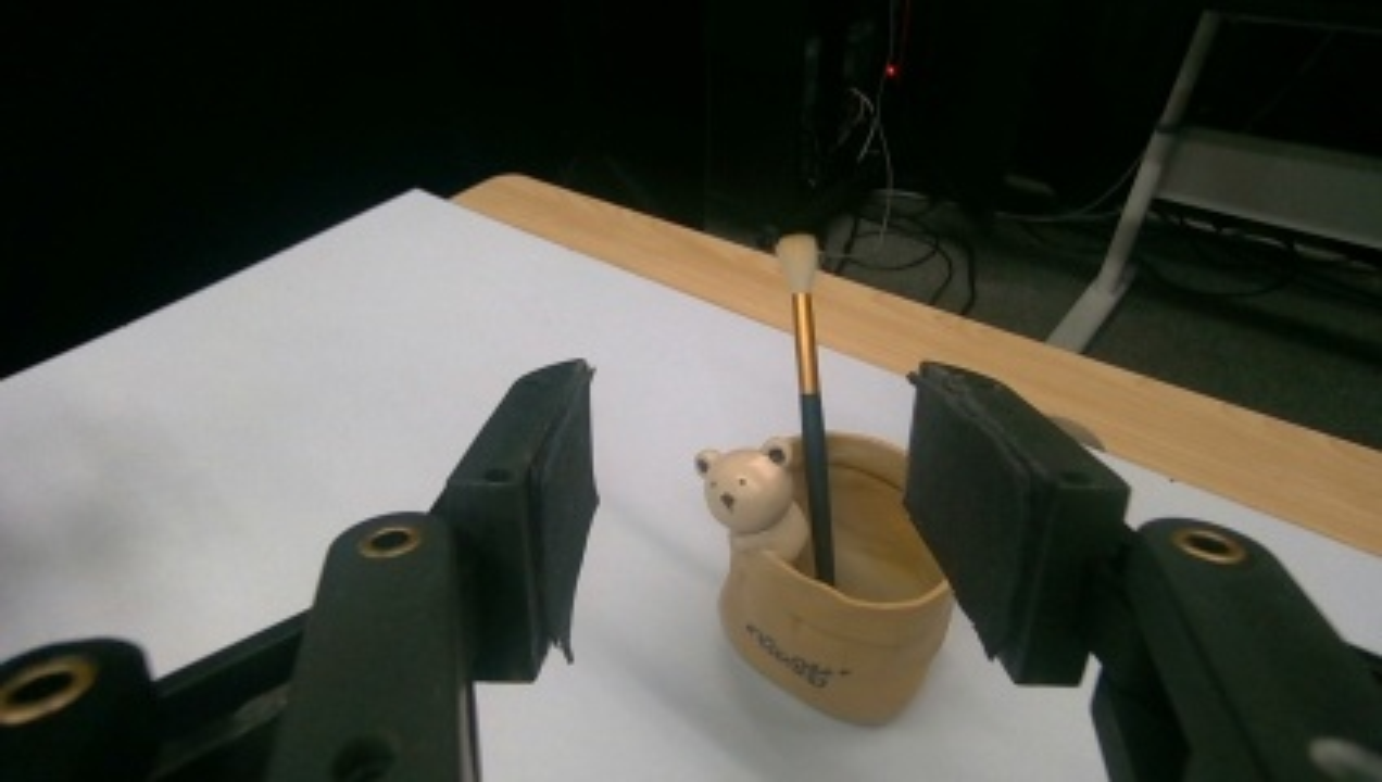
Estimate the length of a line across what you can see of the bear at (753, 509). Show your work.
Actual span ≈ 3.2 cm
Endpoints: (741, 449), (762, 548)
Span in pixels = √((762 - 741)² + (548 - 449)²) = 101 px
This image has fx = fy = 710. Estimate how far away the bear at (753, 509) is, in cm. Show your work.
Distance = focal length × actual span / span in pixels = 710 × 3.2 / 101 = 22.5 cm
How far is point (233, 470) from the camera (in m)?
0.378
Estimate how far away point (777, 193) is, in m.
1.641
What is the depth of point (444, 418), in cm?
39.7
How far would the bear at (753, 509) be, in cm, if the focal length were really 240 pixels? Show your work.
Distance = focal length × actual span / span in pixels = 240 × 3.2 / 101 = 7.6 cm
